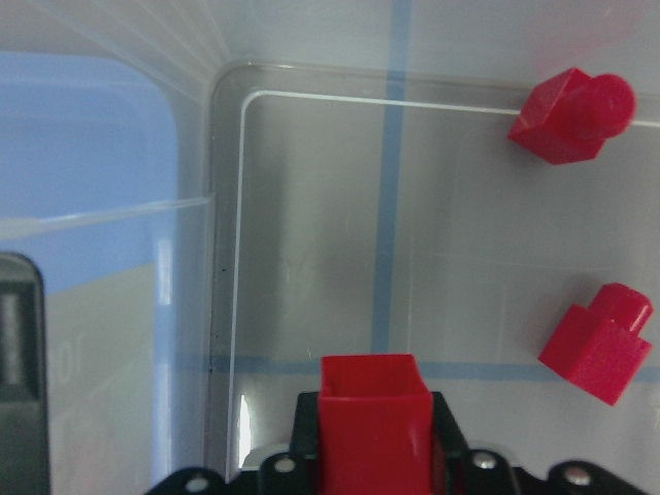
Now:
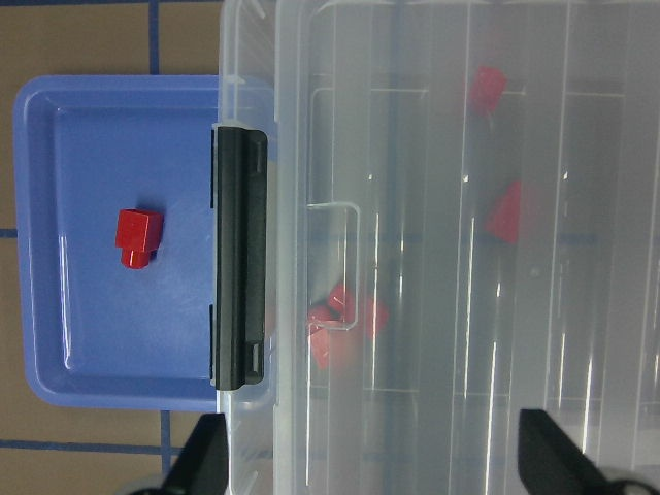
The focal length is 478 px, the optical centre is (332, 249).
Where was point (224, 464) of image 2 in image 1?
on the gripper
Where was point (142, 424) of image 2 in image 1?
out of view
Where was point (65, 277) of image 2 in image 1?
out of view
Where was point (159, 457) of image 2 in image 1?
out of view
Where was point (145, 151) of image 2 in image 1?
out of view
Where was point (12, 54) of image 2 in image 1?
out of view
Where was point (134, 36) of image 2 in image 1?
out of view
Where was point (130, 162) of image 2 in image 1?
out of view
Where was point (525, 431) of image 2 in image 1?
on the gripper
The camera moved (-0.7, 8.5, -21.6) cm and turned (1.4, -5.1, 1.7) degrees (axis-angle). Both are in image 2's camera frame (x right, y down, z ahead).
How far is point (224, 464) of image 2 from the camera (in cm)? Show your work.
Match in image 1: it moves with the camera, so can't triangulate
Depth by eye ~ 14.2 cm
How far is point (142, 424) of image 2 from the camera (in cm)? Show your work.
Match in image 1: out of view, so can't triangulate
Depth by eye ~ 51.3 cm
